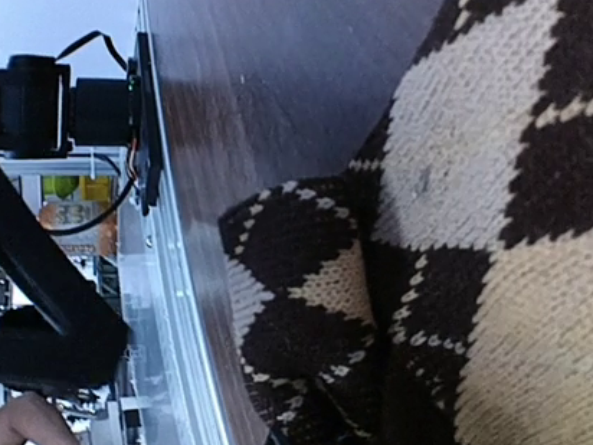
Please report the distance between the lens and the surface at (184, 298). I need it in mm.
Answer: 288mm.
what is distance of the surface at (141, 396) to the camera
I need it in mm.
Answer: 617mm.
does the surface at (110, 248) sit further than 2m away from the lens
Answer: No.
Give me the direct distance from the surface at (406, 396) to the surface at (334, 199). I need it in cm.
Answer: 3.8cm.
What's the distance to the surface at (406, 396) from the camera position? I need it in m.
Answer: 0.082m.
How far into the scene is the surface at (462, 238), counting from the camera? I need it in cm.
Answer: 7.1cm.
